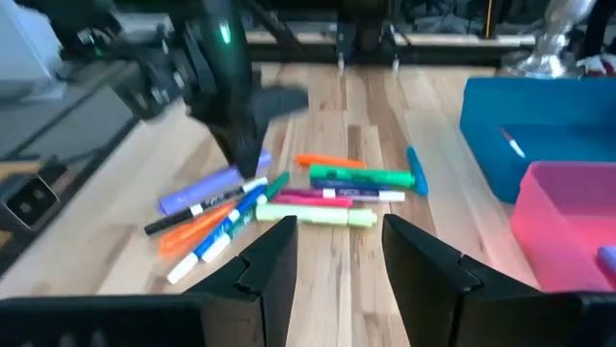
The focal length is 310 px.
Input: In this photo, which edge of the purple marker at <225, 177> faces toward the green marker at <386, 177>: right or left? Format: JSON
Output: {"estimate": "right"}
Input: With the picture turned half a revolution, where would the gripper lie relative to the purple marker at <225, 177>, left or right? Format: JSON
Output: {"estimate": "left"}
